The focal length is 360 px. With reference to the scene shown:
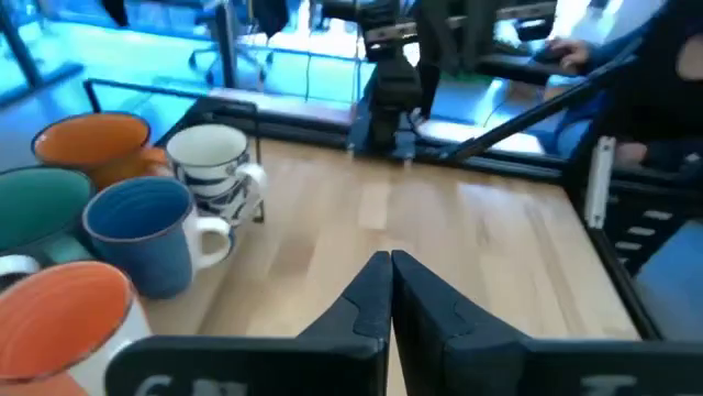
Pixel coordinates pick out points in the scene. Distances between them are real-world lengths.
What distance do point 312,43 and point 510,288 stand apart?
307.4 cm

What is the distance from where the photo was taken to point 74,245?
296 millimetres

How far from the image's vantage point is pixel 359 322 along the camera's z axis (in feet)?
0.21

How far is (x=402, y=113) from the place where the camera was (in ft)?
2.21

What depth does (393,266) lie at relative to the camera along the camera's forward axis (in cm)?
9.3

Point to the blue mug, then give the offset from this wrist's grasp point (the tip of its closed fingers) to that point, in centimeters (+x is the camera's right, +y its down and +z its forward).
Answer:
[143, 226], offset (-22.4, 0.6, 24.7)

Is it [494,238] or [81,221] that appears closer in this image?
[81,221]

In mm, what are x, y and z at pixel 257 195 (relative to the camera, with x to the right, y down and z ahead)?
(-116, -8, 426)

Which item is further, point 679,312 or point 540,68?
point 679,312

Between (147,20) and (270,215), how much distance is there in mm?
3321

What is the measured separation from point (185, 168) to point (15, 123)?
8.598 ft

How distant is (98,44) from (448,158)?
360.7 cm

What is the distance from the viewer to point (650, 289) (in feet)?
5.19

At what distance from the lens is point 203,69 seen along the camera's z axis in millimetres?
2882

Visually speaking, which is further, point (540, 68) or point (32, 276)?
point (540, 68)

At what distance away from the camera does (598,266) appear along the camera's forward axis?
0.52m

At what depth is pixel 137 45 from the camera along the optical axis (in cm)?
311.4

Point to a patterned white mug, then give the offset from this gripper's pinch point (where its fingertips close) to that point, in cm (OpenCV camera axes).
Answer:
[215, 165], offset (-15.0, -5.5, 24.9)

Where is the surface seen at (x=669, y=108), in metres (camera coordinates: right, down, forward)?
(0.505, -0.149, 0.564)
